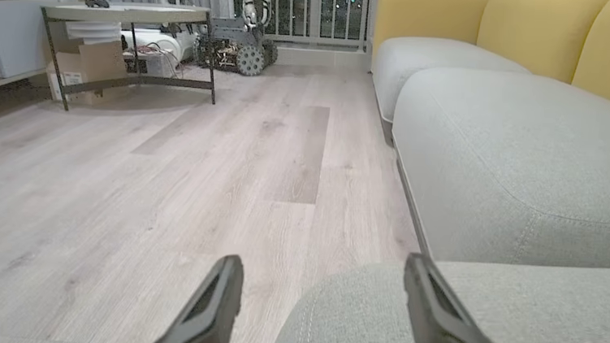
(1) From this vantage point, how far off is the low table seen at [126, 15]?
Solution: ~192.9 centimeters.
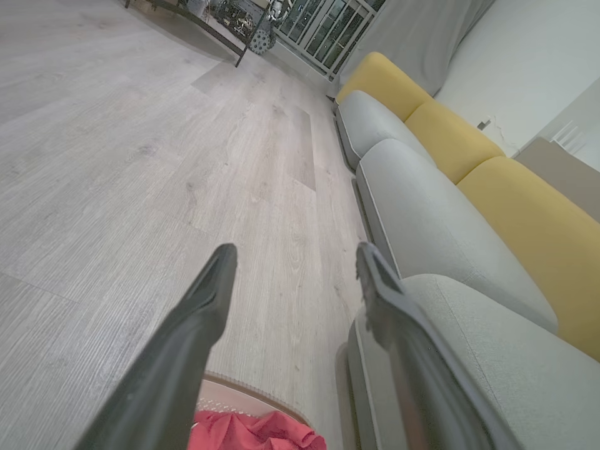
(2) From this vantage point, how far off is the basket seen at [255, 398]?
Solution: ~44.3 centimeters.
